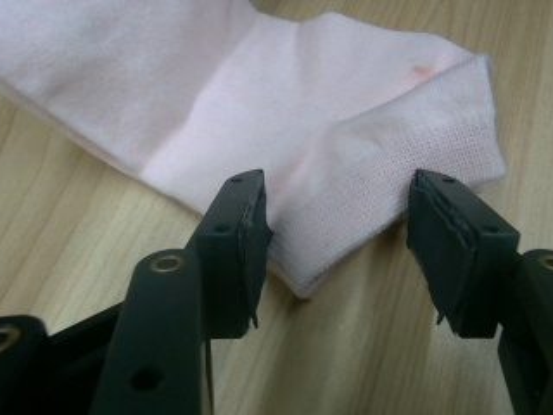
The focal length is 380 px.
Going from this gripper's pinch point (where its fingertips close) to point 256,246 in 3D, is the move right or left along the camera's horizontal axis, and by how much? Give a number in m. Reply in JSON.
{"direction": "left", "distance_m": 0.024}

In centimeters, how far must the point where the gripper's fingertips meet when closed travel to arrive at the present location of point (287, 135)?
2.9

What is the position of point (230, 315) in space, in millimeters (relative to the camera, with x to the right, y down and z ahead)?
(-9, 21, 75)

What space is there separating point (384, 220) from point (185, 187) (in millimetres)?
57

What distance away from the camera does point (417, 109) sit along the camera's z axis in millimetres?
95

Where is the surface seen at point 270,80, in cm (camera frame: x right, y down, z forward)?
(-0.2, -4.2, 12.4)

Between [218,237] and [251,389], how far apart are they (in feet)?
0.158

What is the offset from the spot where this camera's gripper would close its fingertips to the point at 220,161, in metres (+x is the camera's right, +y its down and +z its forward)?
(-0.037, -0.016, 0.002)

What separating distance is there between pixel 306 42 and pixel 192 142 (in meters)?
0.053

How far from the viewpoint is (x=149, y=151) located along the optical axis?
11.6 cm

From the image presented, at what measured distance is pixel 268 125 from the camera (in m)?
0.115

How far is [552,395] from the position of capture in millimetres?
50

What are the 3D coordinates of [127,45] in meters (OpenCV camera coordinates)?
(-0.040, -0.044, 0.106)

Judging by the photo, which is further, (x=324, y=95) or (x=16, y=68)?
(x=324, y=95)

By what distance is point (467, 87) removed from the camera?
0.313ft

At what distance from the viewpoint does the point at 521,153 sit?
11.2 cm

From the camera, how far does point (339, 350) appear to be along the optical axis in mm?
96

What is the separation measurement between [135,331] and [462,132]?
8.6cm

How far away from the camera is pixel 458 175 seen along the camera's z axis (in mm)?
96

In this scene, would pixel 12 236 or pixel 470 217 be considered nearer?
pixel 470 217

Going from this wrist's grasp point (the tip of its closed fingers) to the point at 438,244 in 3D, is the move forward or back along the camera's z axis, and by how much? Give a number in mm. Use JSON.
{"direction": "back", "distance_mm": 32}

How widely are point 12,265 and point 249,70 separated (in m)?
0.095

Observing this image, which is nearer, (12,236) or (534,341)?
(534,341)

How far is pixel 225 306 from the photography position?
0.074 m

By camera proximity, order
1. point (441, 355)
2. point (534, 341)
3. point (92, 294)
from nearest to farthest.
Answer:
1. point (534, 341)
2. point (441, 355)
3. point (92, 294)

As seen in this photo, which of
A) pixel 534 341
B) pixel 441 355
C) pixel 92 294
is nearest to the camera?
pixel 534 341

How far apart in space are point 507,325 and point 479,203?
0.025 m
